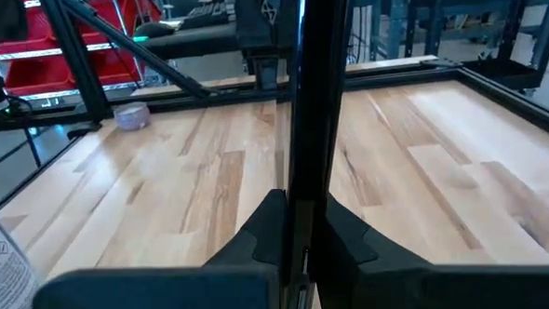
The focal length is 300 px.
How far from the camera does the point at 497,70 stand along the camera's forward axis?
84.93 inches

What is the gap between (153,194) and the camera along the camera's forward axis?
1.239ft

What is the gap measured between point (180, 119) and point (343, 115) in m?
0.30

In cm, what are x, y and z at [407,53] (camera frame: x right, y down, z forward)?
(100.8, -76.8, 232.7)

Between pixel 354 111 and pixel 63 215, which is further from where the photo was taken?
pixel 354 111

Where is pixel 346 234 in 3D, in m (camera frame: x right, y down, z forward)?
(0.017, 0.019, 0.072)

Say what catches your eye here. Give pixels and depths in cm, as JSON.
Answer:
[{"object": "dark upright slab", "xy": [299, 95], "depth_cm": 6.3}]

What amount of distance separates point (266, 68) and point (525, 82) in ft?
7.50

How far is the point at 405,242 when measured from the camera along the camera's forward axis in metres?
0.27

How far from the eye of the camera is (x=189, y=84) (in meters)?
0.60

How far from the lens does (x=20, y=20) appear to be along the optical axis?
0.20 meters

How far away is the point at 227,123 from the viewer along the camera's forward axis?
0.54 meters

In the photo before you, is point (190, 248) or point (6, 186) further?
point (6, 186)

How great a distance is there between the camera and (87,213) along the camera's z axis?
35.9 cm

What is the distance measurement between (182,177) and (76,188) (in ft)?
0.49

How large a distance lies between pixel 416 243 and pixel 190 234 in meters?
0.22

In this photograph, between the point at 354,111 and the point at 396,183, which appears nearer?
the point at 396,183

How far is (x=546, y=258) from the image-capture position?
0.805 ft
